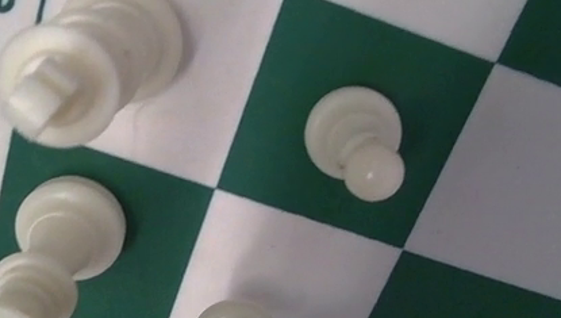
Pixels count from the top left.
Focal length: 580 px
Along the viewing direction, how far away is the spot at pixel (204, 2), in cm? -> 9.3 centimetres
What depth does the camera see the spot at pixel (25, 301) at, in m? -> 0.074 metres
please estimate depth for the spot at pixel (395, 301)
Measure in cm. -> 11.5 centimetres
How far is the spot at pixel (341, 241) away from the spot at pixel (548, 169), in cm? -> 3.9 centimetres
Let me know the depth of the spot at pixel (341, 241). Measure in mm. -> 110 millimetres
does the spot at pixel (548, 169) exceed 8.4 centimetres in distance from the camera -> Yes
